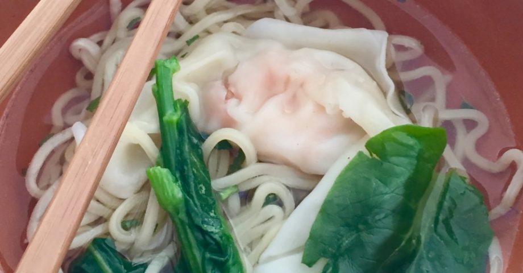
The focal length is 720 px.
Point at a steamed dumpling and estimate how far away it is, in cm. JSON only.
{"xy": [283, 98], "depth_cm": 18.4}
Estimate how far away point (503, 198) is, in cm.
18.2
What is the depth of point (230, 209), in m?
0.18
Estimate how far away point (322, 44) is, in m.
0.19
